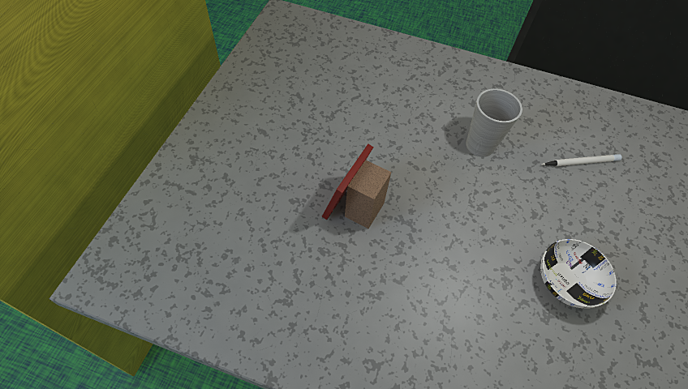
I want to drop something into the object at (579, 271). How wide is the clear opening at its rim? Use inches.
3.8
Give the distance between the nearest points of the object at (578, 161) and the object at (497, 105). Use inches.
3.0
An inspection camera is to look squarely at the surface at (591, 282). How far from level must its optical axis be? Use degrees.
54
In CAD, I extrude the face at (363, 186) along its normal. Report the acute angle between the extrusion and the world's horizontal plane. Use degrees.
90
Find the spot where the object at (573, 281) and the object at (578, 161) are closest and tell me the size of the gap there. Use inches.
6.1
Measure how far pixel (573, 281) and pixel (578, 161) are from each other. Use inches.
8.5
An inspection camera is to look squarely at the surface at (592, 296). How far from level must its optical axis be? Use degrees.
49
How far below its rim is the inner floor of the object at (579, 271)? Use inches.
1.3
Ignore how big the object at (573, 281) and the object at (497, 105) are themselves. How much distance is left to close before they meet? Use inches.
7.1
